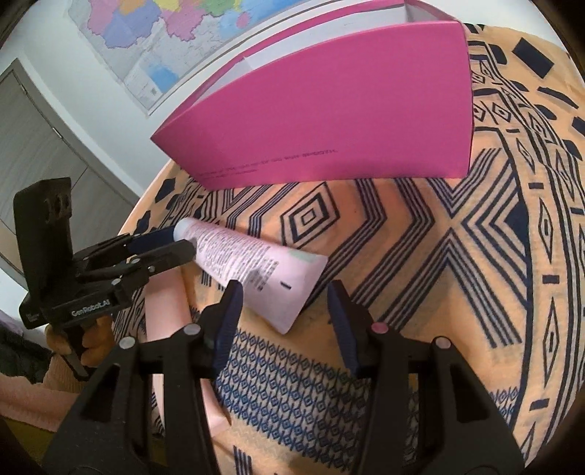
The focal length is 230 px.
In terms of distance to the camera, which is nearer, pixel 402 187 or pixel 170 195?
pixel 402 187

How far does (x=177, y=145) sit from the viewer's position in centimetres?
20.6

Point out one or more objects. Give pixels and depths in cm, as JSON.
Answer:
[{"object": "patterned cloth", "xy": [438, 255], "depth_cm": 10.2}]

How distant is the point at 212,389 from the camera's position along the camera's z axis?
0.118 meters

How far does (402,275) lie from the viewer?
109mm

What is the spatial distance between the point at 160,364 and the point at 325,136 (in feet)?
0.507

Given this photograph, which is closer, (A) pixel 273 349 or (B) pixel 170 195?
(A) pixel 273 349

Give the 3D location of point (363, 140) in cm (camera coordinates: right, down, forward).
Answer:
(5.1, -5.7, 13.1)

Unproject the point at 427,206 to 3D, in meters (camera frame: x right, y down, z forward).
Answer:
(0.091, -0.014, 0.121)

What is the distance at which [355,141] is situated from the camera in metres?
0.134

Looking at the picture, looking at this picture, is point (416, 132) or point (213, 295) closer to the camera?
point (416, 132)

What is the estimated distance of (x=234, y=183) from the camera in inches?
9.50

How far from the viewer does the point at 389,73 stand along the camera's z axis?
83 mm

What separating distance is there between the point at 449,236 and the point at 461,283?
0.096ft

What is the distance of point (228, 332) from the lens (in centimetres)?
8.6

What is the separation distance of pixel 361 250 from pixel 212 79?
12.37 inches

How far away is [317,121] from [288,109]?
0.066ft

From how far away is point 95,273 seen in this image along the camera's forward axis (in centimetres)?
12.0
